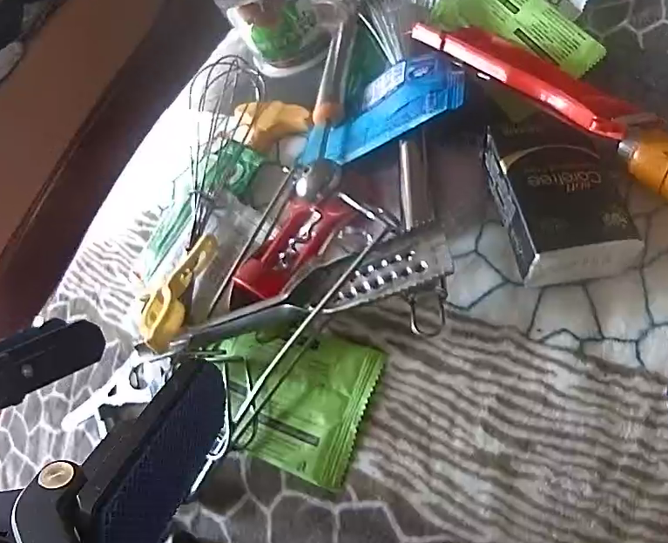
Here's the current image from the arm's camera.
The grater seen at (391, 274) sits 8.9 in from the camera.
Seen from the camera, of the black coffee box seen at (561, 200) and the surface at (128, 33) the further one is the surface at (128, 33).
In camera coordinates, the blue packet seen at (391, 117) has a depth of 10.8 in.
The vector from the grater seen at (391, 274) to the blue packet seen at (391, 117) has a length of 3.7 in.
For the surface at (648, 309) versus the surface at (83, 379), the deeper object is the surface at (83, 379).
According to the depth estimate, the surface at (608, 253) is 7.8 in from the camera.
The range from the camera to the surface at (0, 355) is 7.2 in.
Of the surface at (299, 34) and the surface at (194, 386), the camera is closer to the surface at (194, 386).
